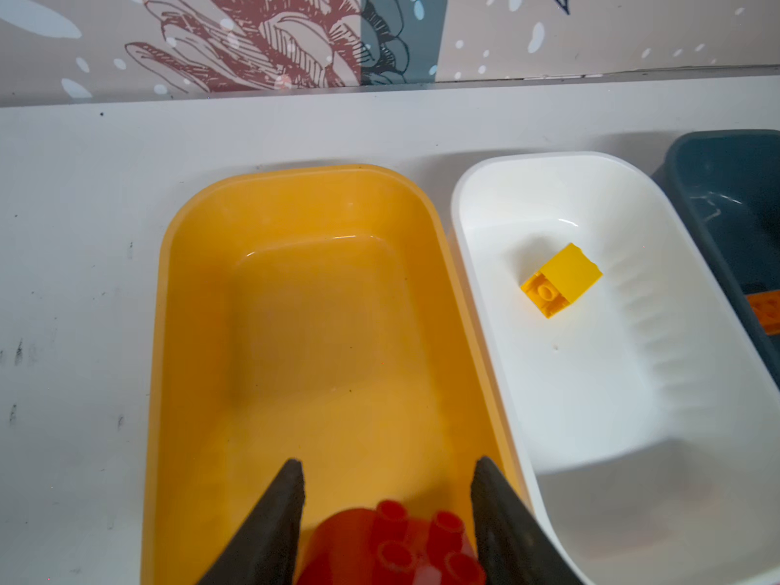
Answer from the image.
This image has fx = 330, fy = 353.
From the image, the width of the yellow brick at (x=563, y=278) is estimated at 0.032 meters.
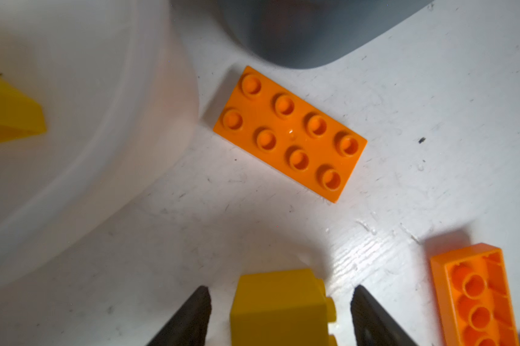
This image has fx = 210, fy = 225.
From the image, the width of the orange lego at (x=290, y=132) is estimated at 0.031 meters.
